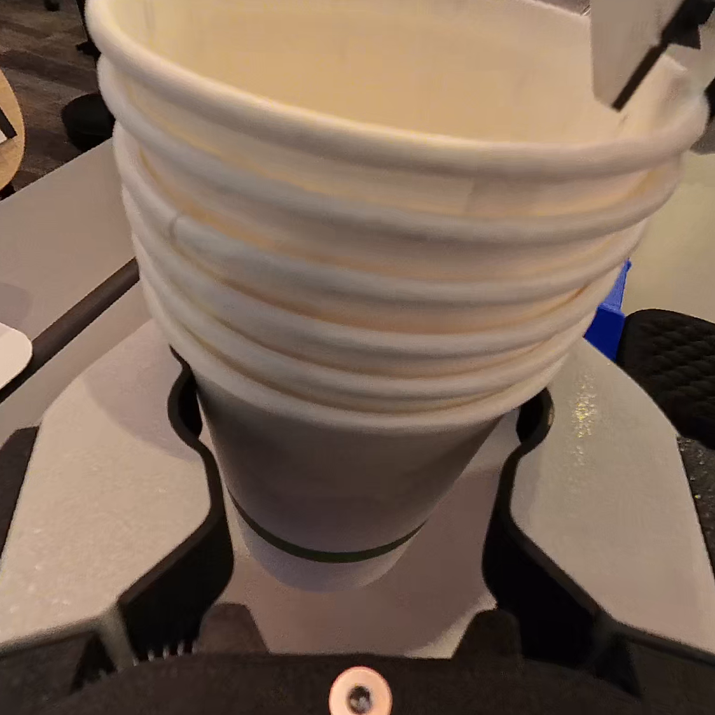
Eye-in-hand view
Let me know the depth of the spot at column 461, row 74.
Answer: Approx. 12 cm.
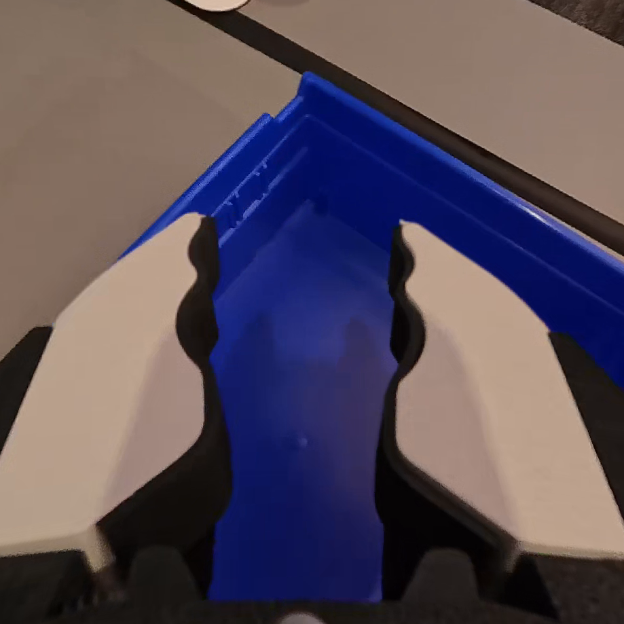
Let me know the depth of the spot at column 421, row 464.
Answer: Approx. 7 cm.
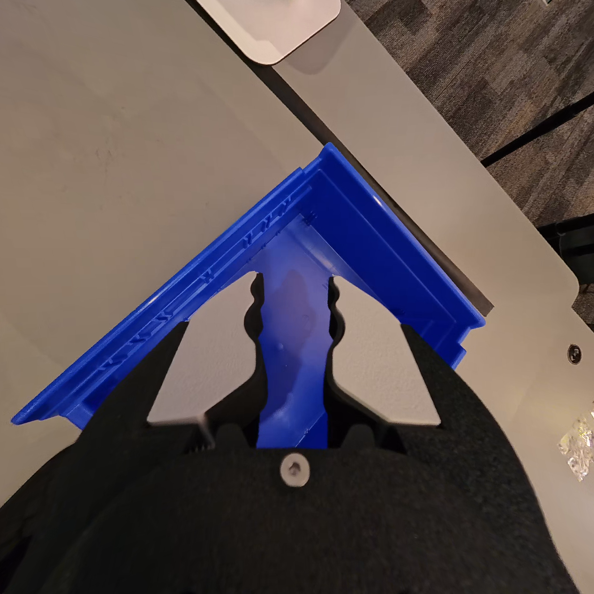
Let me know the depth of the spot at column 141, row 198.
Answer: Approx. 26 cm.
